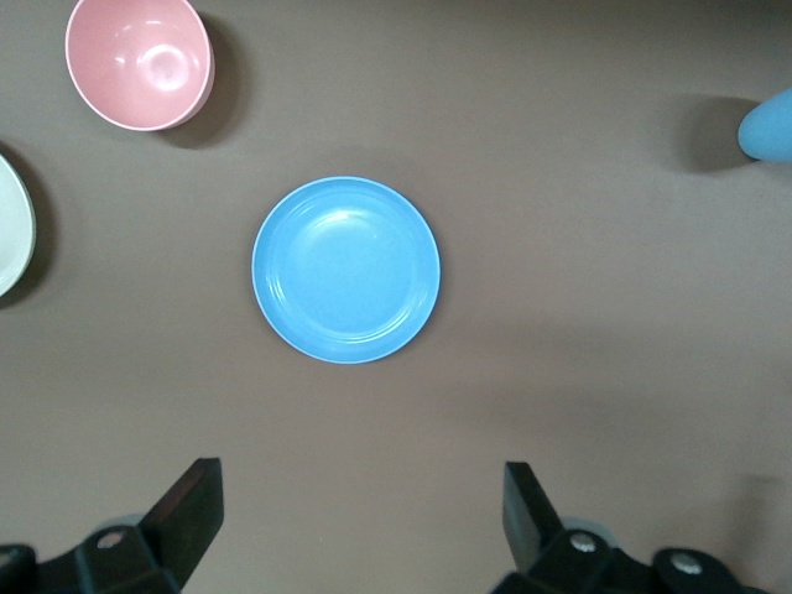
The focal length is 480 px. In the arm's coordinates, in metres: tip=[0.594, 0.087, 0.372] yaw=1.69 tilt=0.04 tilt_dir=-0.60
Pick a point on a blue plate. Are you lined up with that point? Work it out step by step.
Blue plate: at (344, 253)
Spot straight below the gripper: (394, 304)
Gap right in the picture ≈ -0.054 m
Gap up in the picture ≈ 0.057 m
Picture right, in the arm's axes = (cos(yaw), sin(yaw)) = (cos(1.69), sin(1.69)) = (-0.119, 0.993)
Picture up, in the arm's axes = (-sin(yaw), cos(yaw)) = (-0.993, -0.119)
Move = gap right × picture right + gap up × picture up = -0.054 × (-0.119, 0.993) + 0.057 × (-0.993, -0.119) = (-0.050, -0.060) m
New position = tip + move = (0.594, 0.087) + (-0.050, -0.060) = (0.544, 0.027) m
Length of the move = √((-0.050)² + (-0.060)²) = 0.078 m
Lined up (within 0.02 m)? 0.078 ≥ 0.02, so no
